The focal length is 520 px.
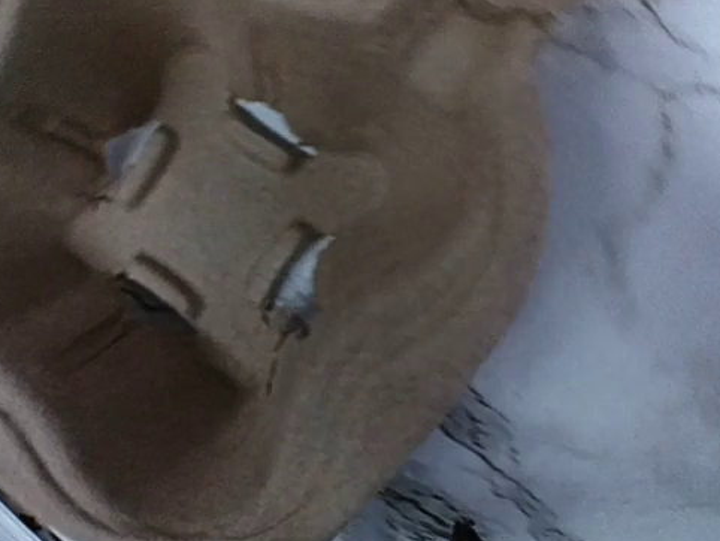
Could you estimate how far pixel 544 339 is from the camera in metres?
0.10

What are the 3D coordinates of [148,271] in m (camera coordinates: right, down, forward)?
(-0.044, 0.000, 0.101)

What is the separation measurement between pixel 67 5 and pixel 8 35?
1.3 centimetres

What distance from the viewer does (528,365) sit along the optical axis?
10.5cm

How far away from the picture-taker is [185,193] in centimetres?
10.1

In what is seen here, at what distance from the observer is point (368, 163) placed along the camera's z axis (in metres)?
0.10

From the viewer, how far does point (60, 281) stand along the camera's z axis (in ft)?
0.31

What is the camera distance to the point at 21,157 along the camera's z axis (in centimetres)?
8.8

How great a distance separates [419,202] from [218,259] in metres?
0.04

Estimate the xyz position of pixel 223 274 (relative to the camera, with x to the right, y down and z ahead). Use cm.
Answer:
(-2.7, 0.1, 10.1)

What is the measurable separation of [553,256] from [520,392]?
1.18 inches

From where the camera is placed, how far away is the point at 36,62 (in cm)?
8.3

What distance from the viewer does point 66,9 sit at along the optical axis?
82 millimetres

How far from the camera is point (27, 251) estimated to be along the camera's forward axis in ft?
0.29

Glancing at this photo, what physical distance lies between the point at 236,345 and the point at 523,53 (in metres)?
0.09

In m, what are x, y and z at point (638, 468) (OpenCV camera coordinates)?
(0.067, 0.047, 0.105)
